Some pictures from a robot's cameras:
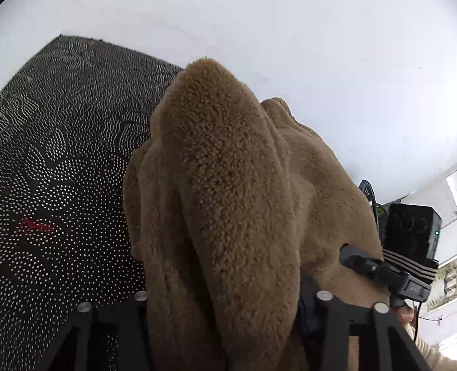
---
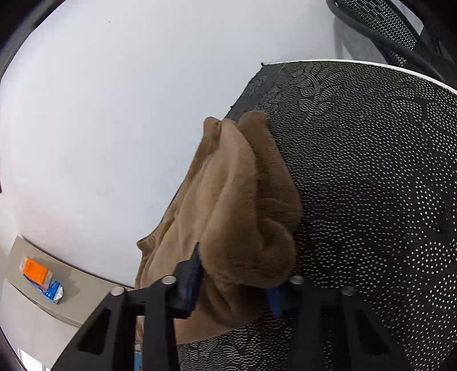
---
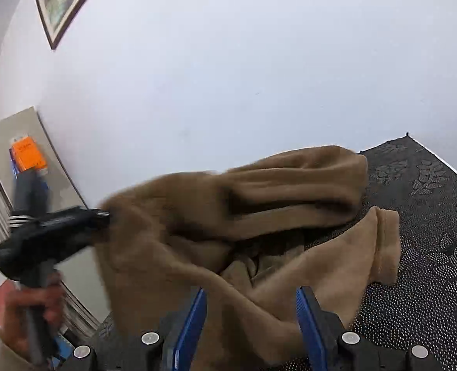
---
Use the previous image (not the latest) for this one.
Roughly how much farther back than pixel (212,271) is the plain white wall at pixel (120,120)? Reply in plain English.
About 33.4 cm.
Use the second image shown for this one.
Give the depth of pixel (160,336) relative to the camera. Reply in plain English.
About 4.4 cm.
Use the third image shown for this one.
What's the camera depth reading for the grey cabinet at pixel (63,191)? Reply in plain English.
114.6 cm or so.
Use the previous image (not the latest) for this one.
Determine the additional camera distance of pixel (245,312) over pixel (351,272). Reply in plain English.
I'd say 2.3 cm.
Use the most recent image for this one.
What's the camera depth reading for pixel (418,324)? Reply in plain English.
About 13.8 cm from the camera.
